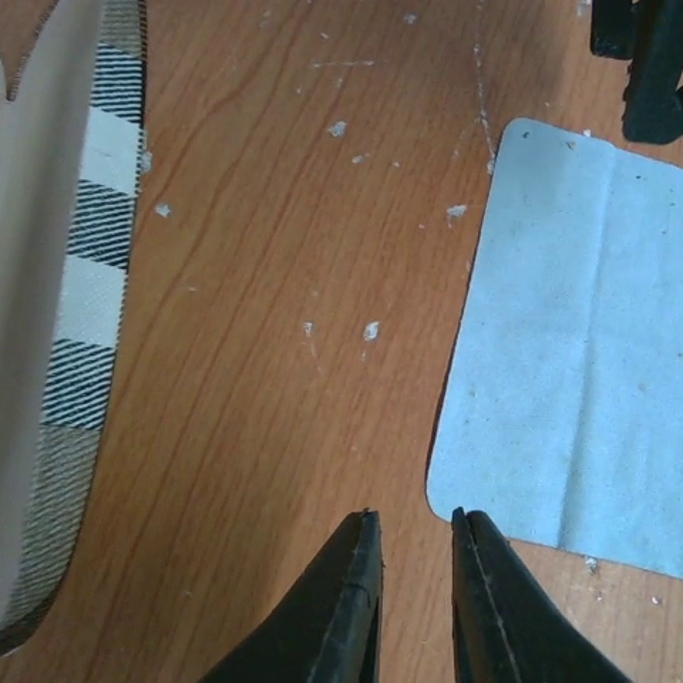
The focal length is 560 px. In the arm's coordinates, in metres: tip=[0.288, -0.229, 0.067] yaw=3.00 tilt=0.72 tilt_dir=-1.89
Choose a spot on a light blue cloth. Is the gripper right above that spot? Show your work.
Light blue cloth: pixel (656, 357)
Going straight down, the gripper lands at: (384, 529)
Gap right in the image ≈ 0.085 m
Gap up in the image ≈ 0.050 m
Image right, in the arm's axes = (cos(yaw), sin(yaw)) = (cos(3.00), sin(3.00)) = (-0.990, 0.141)
Image up, in the arm's axes = (-sin(yaw), cos(yaw)) = (-0.141, -0.990)
Move = gap right × image right + gap up × image up = 0.085 × (-0.990, 0.141) + 0.050 × (-0.141, -0.990) = (-0.091, -0.038) m
Target = tip + move = (0.288, -0.229) + (-0.091, -0.038) = (0.197, -0.267) m
Distance to move = √((-0.091)² + (-0.038)²) = 0.099 m
Lined up (within 0.02 m)? 0.099 ≥ 0.02, so no
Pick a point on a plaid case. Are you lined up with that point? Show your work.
Plaid case: pixel (94, 272)
Going straight down, the gripper lands at: (384, 529)
Gap right in the image ≈ -0.063 m
Gap up in the image ≈ 0.051 m
Image right, in the arm's axes = (cos(yaw), sin(yaw)) = (cos(3.00), sin(3.00)) = (-0.990, 0.141)
Image up, in the arm's axes = (-sin(yaw), cos(yaw)) = (-0.141, -0.990)
Move = gap right × image right + gap up × image up = -0.063 × (-0.990, 0.141) + 0.051 × (-0.141, -0.990) = (0.055, -0.059) m
Target = tip + move = (0.288, -0.229) + (0.055, -0.059) = (0.343, -0.288) m
Distance to move = √(0.055² + (-0.059)²) = 0.081 m
Lined up (within 0.02 m)? 0.081 ≥ 0.02, so no
